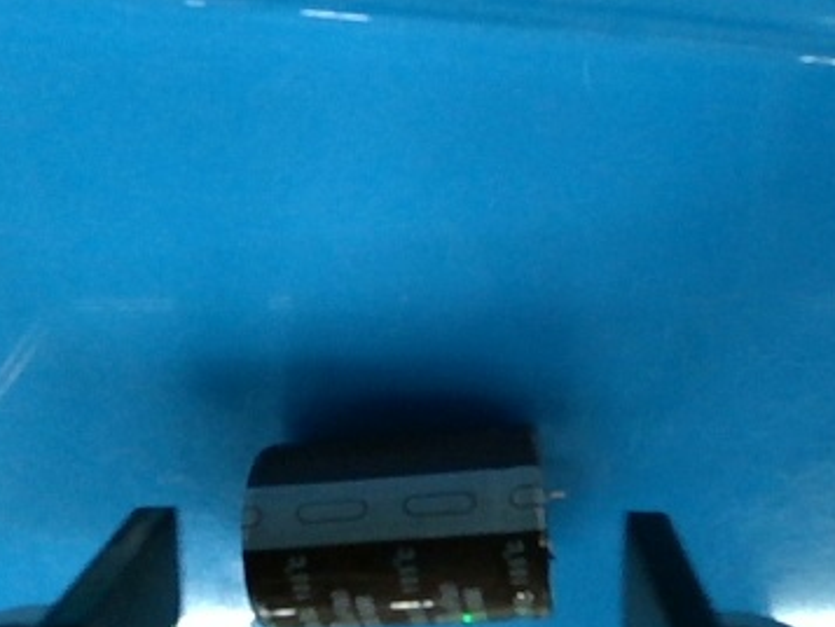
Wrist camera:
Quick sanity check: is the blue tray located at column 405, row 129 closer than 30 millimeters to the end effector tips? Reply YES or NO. NO
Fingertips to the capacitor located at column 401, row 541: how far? approx. 3.4 centimeters
